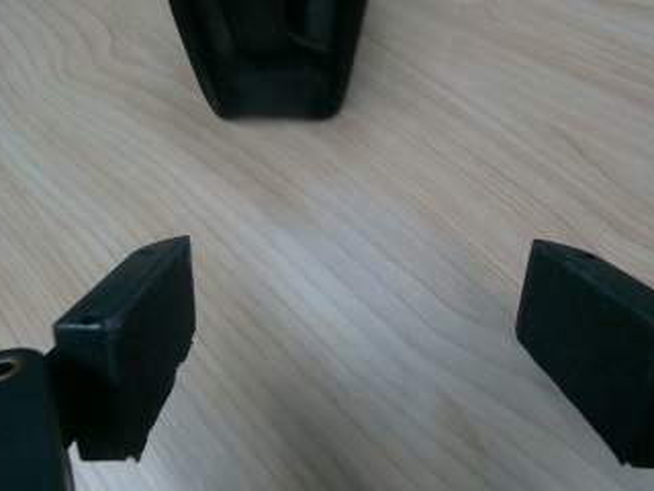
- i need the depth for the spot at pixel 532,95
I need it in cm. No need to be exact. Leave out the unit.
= 20
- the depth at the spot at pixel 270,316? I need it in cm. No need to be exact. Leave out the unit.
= 14
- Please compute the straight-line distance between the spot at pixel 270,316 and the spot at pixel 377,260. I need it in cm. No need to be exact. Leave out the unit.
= 4
